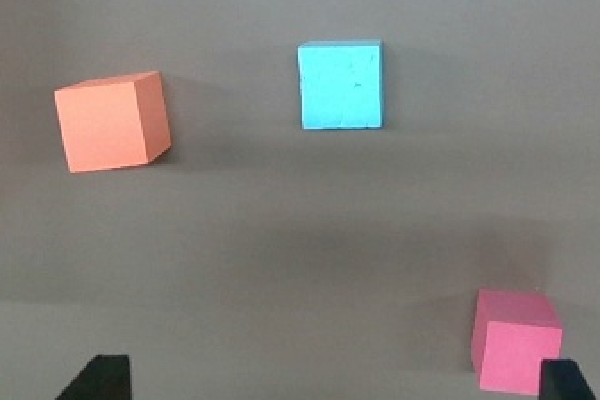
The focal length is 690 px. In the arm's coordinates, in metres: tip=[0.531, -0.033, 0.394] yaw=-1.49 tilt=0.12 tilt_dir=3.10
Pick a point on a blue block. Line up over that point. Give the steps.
Blue block: pixel (343, 97)
Spot straight below the gripper: (374, 103)
Error right in the image ≈ -0.022 m
Error up in the image ≈ 0.005 m
Image right, in the arm's axes = (cos(yaw), sin(yaw)) = (cos(-1.49), sin(-1.49)) = (0.081, -0.997)
Image up, in the arm's axes = (-sin(yaw), cos(yaw)) = (0.997, 0.081)
Move = error right · image right + error up · image up = -0.022 · (0.081, -0.997) + 0.005 · (0.997, 0.081) = (0.003, 0.022) m
New position = tip + move = (0.531, -0.033) + (0.003, 0.022) = (0.534, -0.011) m
Distance to move = √(0.003² + 0.022²) = 0.022 m
Lined up before moving (within 0.02 m)? 0.022 ≥ 0.02, so no
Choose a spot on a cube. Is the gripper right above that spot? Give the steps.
Cube: pixel (113, 118)
Spot straight below the gripper: (374, 103)
Error right in the image ≈ -0.190 m
Error up in the image ≈ -0.008 m
Image right, in the arm's axes = (cos(yaw), sin(yaw)) = (cos(-1.49), sin(-1.49)) = (0.081, -0.997)
Image up, in the arm's axes = (-sin(yaw), cos(yaw)) = (0.997, 0.081)
Move = error right · image right + error up · image up = -0.190 · (0.081, -0.997) + (-0.008) · (0.997, 0.081) = (-0.023, 0.189) m
New position = tip + move = (0.531, -0.033) + (-0.023, 0.189) = (0.508, 0.156) m
Distance to move = √((-0.023)² + 0.189²) = 0.190 m
Lined up (within 0.02 m)? 0.190 ≥ 0.02, so no
